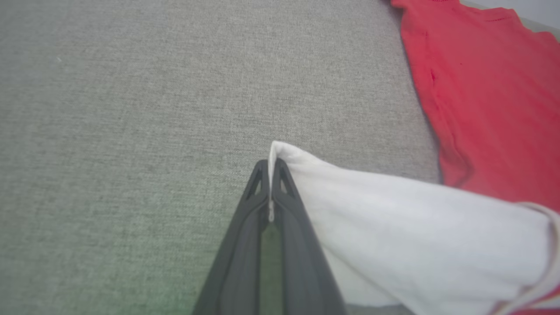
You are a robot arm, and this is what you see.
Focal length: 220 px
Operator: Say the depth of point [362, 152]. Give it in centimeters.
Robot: It's about 12.7 centimeters away.
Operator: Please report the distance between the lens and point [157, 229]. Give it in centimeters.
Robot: I'd estimate 9.6 centimeters.
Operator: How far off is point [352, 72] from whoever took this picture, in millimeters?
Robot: The camera is 159 millimeters from point [352, 72].
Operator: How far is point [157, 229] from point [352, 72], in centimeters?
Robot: Around 15.8 centimeters, point to point.
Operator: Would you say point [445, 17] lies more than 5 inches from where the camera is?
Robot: yep
